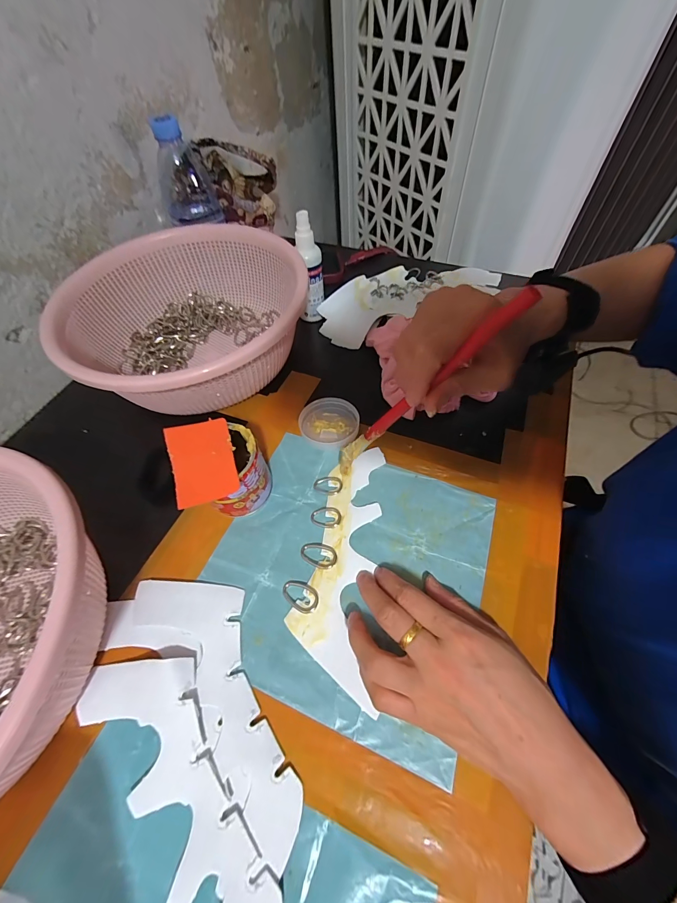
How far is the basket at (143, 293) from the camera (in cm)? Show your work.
Opposite edges: (40, 317), (301, 316)
Real span ≈ 31.9 cm
Span in pixels = √((301 − 40)² + (317 − 316)²) = 261 px
Focal length ≈ 340 px
Depth = focal length × real span / span in pixels = 340 × 31.9 / 261 = 41.6 cm
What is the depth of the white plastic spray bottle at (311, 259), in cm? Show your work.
Opposite edges: (304, 209), (315, 322)
Real span ≈ 14.6 cm
Span in pixels = √((315 − 304)² + (322 − 209)²) = 114 px
Depth = focal length × real span / span in pixels = 340 × 14.6 / 114 = 43.5 cm
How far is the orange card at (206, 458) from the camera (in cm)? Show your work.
Opposite edges: (194, 424), (210, 503)
Real span ≈ 6.8 cm
Span in pixels = √((210 − 194)² + (503 − 424)²) = 81 px
Depth = focal length × real span / span in pixels = 340 × 6.8 / 81 = 28.5 cm
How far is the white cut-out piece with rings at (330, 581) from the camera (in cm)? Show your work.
Opposite edges: (362, 436), (357, 706)
Real span ≈ 24.2 cm
Span in pixels = √((362 − 357)² + (706 − 436)²) = 270 px
Depth = focal length × real span / span in pixels = 340 × 24.2 / 270 = 30.5 cm
